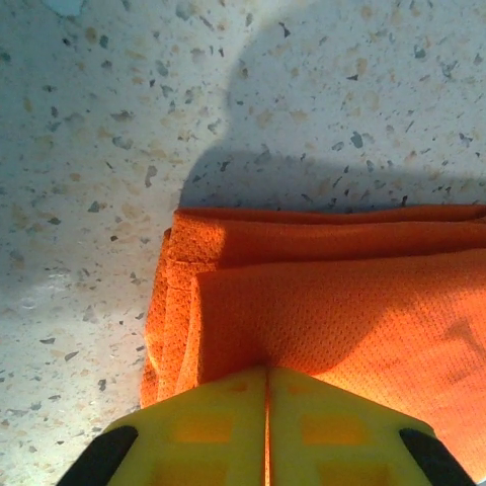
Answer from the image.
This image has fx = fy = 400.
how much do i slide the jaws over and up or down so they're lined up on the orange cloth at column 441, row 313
1.8 inches right, 0.4 inches up

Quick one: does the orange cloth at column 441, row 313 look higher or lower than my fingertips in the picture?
higher

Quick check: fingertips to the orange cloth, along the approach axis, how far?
0.7 inches

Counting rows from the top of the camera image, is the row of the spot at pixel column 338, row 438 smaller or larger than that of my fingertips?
larger

